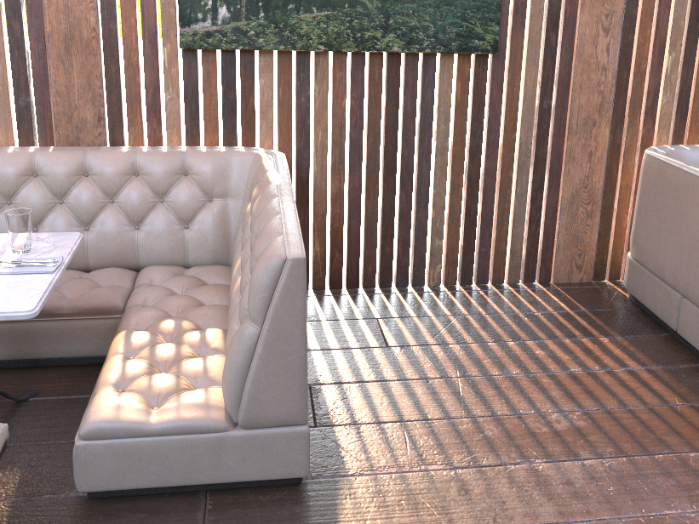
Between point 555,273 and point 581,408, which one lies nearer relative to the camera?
point 581,408

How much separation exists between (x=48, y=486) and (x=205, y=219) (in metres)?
1.50

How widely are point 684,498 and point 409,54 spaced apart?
244cm

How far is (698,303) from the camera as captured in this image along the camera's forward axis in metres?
3.56

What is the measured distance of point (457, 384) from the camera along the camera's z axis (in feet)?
11.0

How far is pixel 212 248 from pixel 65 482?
140cm

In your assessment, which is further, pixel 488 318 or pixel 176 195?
pixel 488 318

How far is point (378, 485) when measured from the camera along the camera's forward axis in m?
2.71

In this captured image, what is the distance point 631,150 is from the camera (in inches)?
168

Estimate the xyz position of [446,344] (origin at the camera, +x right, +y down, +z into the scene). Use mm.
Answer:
(475, 403, 3718)

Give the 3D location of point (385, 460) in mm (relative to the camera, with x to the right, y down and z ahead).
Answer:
(133, 727, 2843)

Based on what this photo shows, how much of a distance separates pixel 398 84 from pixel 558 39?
93 centimetres

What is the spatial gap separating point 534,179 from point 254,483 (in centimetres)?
243

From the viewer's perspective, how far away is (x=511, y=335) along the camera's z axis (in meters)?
3.83

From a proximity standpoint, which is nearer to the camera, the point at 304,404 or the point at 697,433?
the point at 304,404

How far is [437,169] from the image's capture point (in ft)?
13.6

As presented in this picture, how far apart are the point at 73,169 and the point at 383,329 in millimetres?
1725

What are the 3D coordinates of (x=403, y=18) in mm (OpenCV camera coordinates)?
(275, -1251, 3772)

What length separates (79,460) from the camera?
2.52 metres

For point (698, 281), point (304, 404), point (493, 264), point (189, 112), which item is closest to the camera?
point (304, 404)

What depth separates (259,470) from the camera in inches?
103

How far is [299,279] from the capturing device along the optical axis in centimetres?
240

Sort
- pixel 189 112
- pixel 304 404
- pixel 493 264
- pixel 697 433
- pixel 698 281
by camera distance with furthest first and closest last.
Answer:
1. pixel 493 264
2. pixel 189 112
3. pixel 698 281
4. pixel 697 433
5. pixel 304 404
